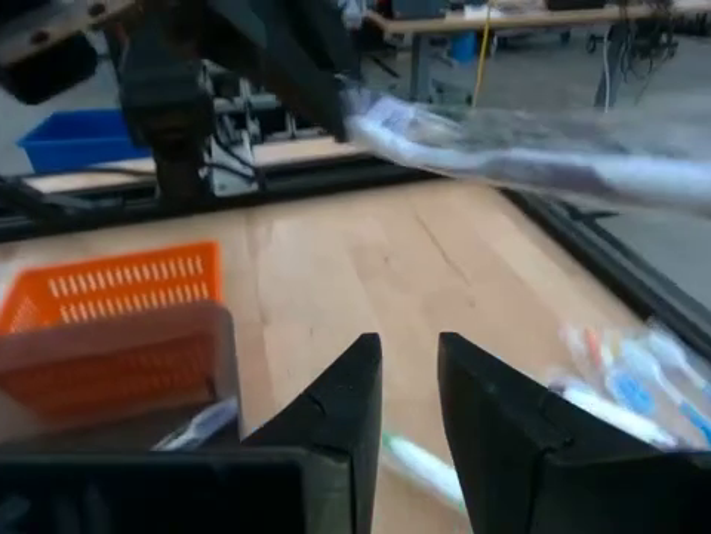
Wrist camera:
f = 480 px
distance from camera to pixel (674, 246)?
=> 191.4 cm
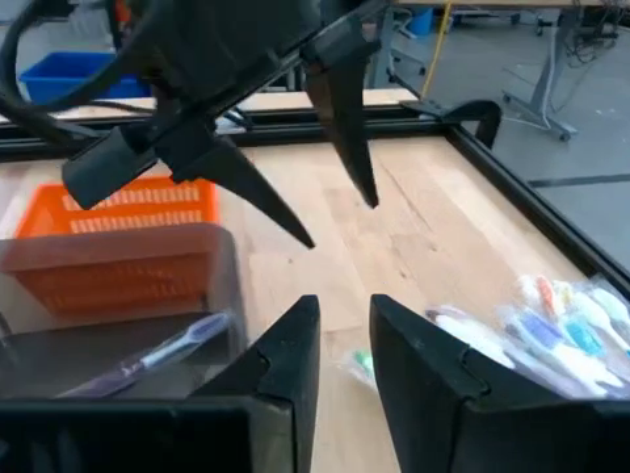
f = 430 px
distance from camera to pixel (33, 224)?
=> 32.7 cm
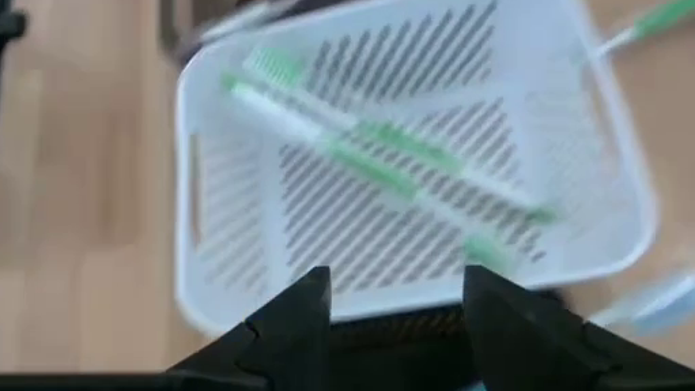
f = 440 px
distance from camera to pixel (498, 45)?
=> 24.6 cm
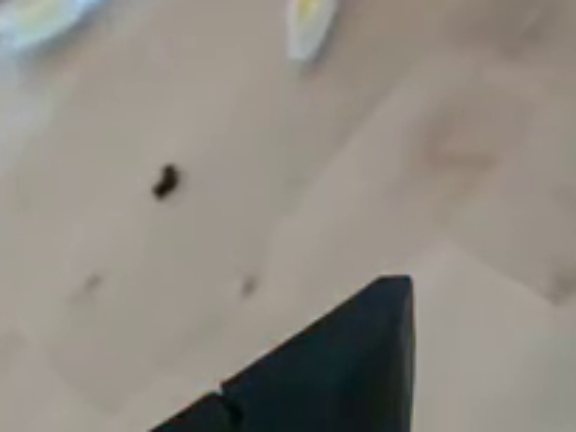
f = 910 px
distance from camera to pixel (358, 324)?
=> 9.2 cm
